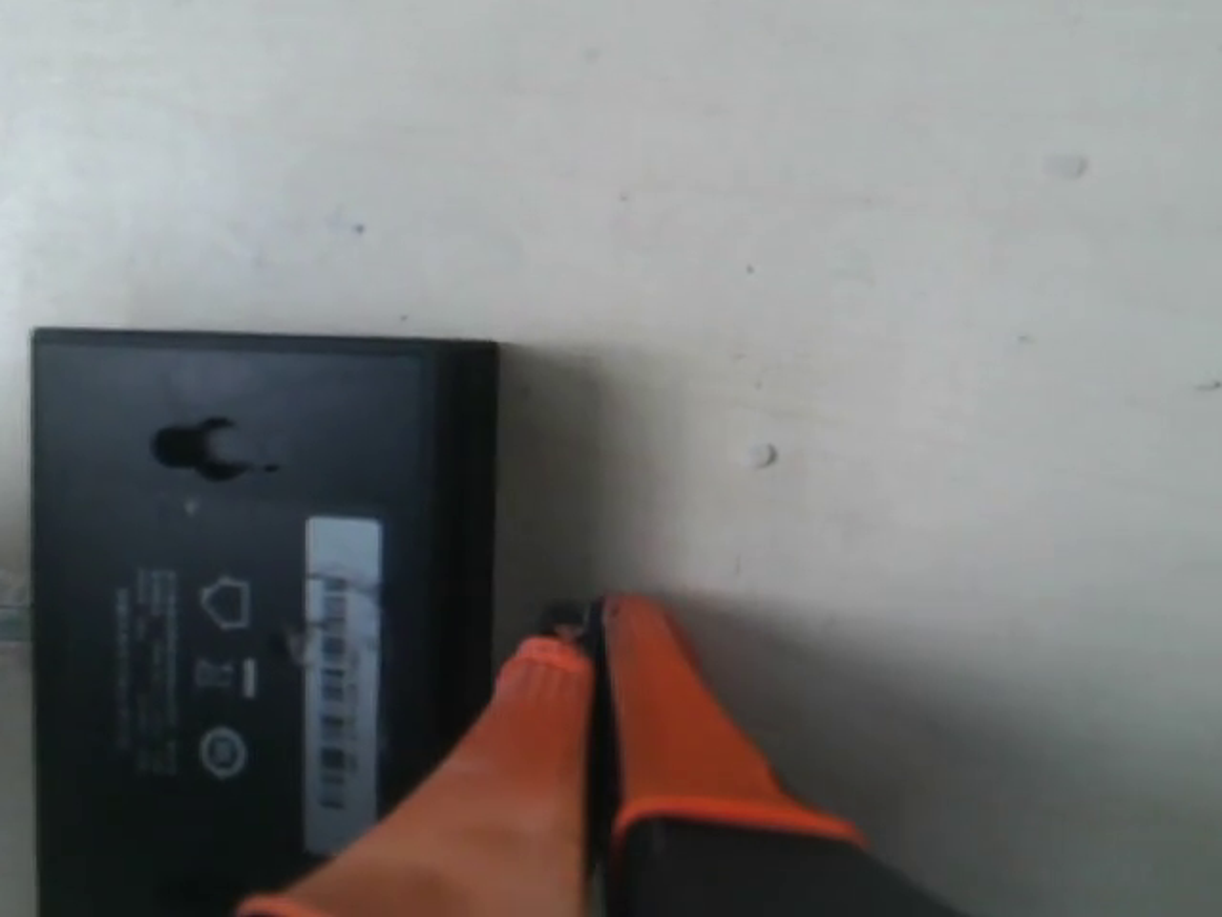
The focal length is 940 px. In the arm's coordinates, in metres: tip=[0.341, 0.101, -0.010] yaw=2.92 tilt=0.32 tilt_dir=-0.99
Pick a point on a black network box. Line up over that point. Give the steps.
Black network box: at (264, 507)
Spot straight below the gripper: (617, 644)
Offset right in the image ≈ -0.035 m
Offset up in the image ≈ 0.023 m
Image right, in the arm's axes = (cos(yaw), sin(yaw)) = (cos(2.92), sin(2.92)) = (-0.976, 0.220)
Image up, in the arm's axes = (-sin(yaw), cos(yaw)) = (-0.220, -0.976)
Move = offset right × image right + offset up × image up = -0.035 × (-0.976, 0.220) + 0.023 × (-0.220, -0.976) = (0.029, -0.030) m
Goal = tip + move = (0.341, 0.101) + (0.029, -0.030) = (0.370, 0.071) m
Length of the move = √(0.029² + (-0.030)²) = 0.042 m
Lined up already (within 0.02 m)? 0.042 ≥ 0.02, so no
